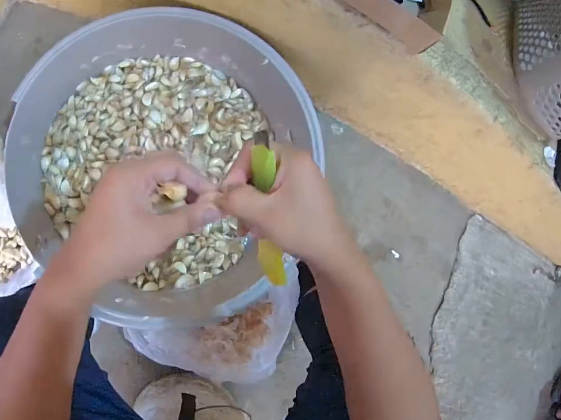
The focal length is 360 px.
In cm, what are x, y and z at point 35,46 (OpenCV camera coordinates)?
(-59.8, -43.3, 67.1)

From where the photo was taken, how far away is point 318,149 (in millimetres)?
640

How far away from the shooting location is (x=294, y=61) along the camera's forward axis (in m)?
0.697

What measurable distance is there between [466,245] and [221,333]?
0.848m

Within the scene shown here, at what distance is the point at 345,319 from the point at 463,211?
96.2 cm

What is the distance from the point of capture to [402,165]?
961mm

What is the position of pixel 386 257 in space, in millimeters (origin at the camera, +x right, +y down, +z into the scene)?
(295, 127, 949)

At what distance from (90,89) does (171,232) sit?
60.2cm

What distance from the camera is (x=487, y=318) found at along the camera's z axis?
3.509 feet

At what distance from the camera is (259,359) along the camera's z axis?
0.657m

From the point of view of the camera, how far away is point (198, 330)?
62.6cm

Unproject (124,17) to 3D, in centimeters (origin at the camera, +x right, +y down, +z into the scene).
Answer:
(-27.8, -37.3, 55.5)

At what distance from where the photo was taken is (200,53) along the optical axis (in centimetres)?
70.2

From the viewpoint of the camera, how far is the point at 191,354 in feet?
2.039

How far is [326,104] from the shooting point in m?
0.861
